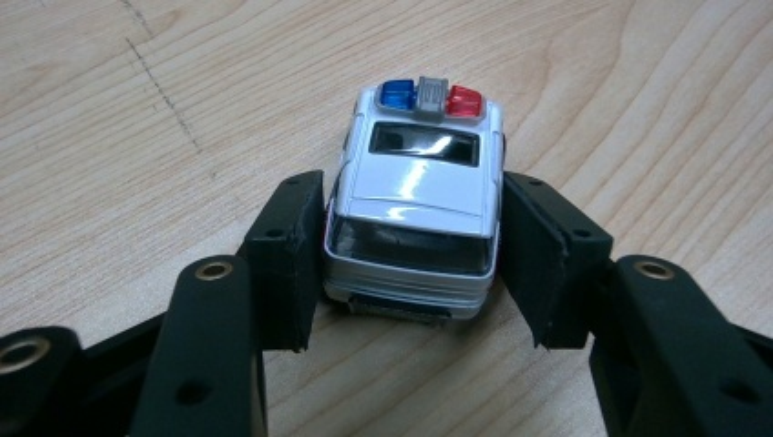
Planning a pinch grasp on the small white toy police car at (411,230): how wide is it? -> 3.6 cm, roughly.
